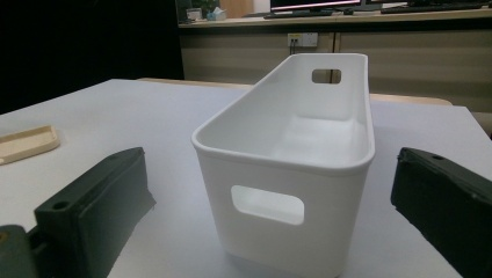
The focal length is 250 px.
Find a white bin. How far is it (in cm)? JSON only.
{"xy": [284, 147], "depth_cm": 31.4}
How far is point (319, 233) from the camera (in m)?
0.13
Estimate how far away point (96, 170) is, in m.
0.07
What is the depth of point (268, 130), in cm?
28.4
